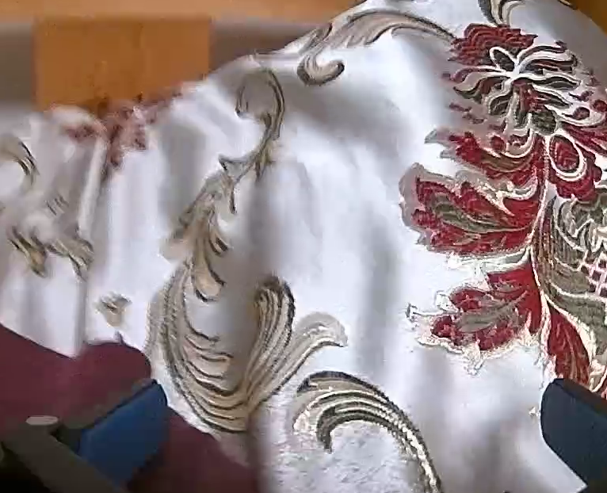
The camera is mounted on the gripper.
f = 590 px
When you look at this photo, can you tell me which of the two, the surface at (204, 293) or the surface at (201, 49), is positioned farther away from the camera that took it? Tell me briefly.
=> Probably the surface at (201, 49).
what is distance of the surface at (293, 437) to the camera
In metres, please. Answer in a sentence.
=> It's roughly 0.170 m from the lens.
What's the spatial distance between the surface at (207, 284) and the surface at (127, 316) (metres)? Tell me briefly.
=> Close to 0.034 m.
